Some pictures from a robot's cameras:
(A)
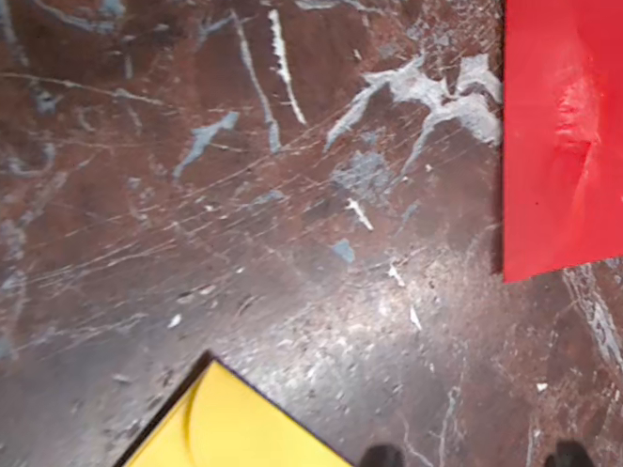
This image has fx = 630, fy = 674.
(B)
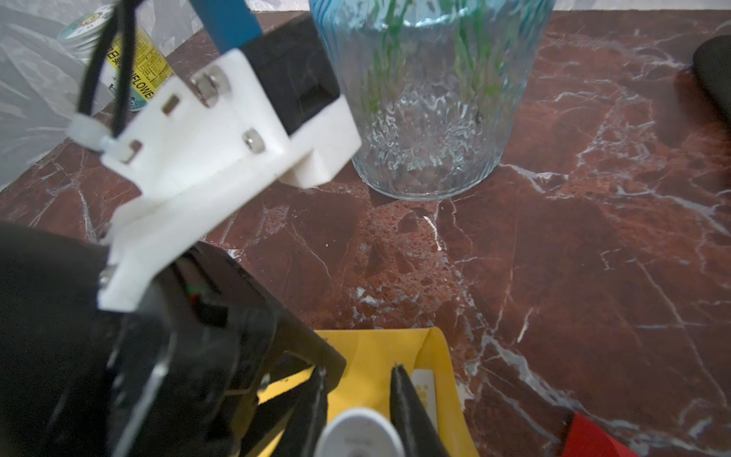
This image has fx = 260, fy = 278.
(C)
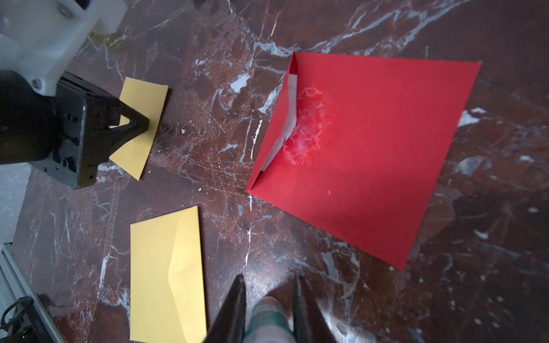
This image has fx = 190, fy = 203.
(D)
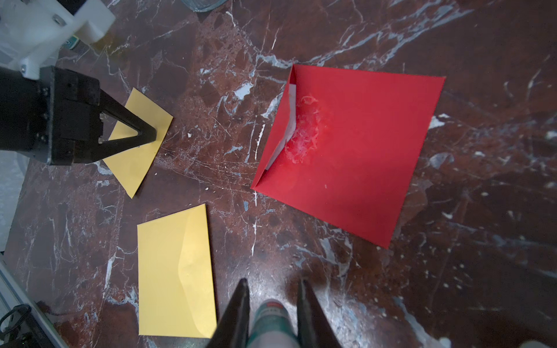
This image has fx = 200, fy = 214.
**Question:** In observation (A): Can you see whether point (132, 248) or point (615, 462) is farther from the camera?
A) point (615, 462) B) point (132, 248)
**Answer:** A

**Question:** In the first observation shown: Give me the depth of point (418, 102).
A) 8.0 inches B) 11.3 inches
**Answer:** A

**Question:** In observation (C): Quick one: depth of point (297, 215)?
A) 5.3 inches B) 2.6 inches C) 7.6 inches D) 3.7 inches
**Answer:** A

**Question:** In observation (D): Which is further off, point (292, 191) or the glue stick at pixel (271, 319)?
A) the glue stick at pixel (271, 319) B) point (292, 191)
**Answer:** B

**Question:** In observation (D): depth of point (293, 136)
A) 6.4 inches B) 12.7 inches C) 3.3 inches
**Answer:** A

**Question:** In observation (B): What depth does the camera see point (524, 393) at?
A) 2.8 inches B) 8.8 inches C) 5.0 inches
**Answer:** C

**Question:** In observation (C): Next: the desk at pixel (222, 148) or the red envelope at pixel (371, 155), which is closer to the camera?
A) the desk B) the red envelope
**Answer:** B

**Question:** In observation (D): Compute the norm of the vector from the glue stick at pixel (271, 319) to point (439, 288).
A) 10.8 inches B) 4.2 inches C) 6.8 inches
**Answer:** B

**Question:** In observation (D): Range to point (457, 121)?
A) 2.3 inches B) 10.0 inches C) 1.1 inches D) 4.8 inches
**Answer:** D

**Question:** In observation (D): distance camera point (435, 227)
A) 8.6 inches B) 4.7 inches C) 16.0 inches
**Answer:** B

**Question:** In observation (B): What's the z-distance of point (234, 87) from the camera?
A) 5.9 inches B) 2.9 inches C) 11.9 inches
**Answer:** B

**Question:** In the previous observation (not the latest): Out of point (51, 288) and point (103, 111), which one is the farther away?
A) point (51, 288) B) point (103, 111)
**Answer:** A

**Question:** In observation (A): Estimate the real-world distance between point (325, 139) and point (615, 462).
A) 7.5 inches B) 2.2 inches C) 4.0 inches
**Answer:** A

